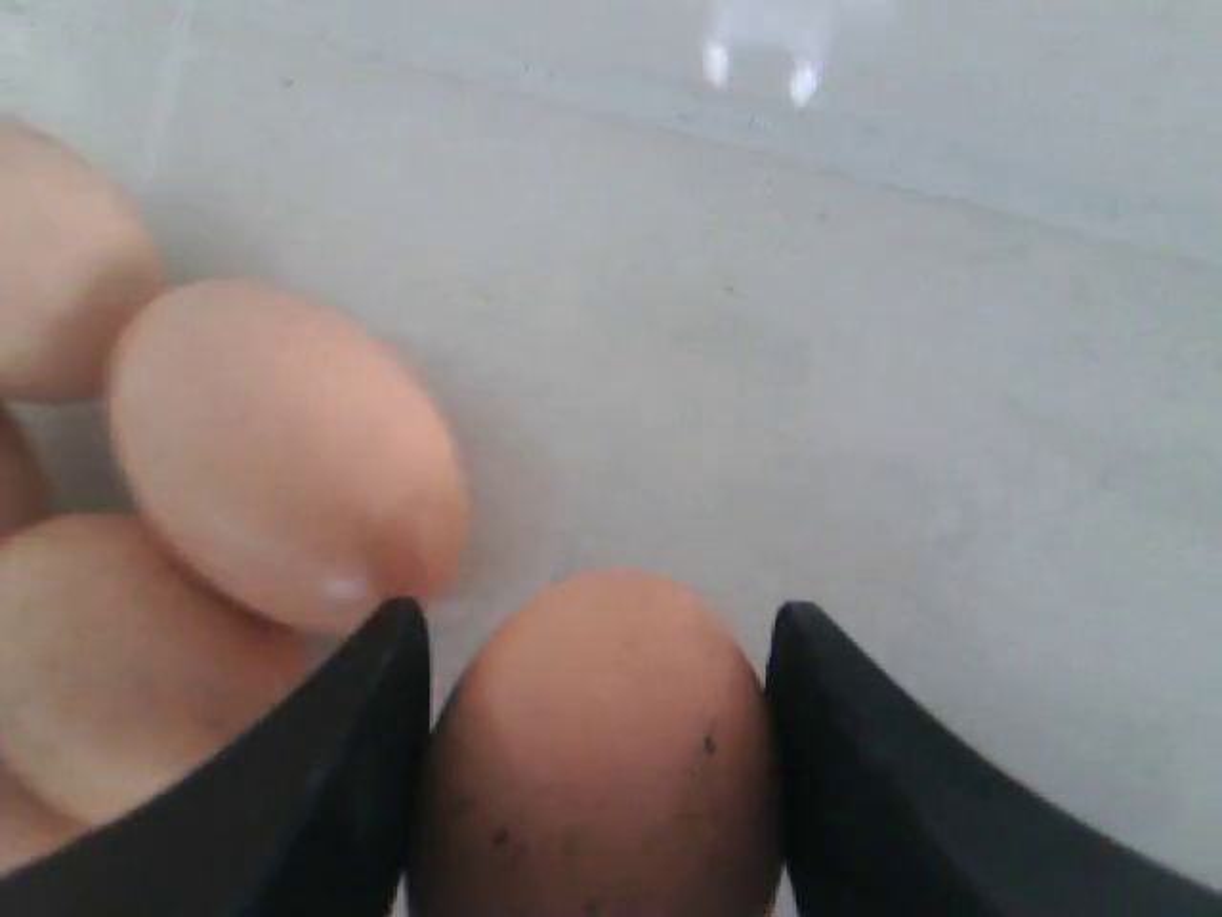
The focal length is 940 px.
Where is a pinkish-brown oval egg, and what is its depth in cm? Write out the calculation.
Position in the image: (287, 453)
Edge pixels: (180, 551), (394, 357)
Span in pixels = √((394 − 180)² + (551 − 357)²) = 289 px
Actual span ≈ 4.2 cm
Depth = focal length × actual span / span in pixels = 940 × 4.2 / 289 = 13.7 cm
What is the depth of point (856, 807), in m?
0.086
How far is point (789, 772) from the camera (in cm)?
10.7
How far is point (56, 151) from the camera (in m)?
0.151
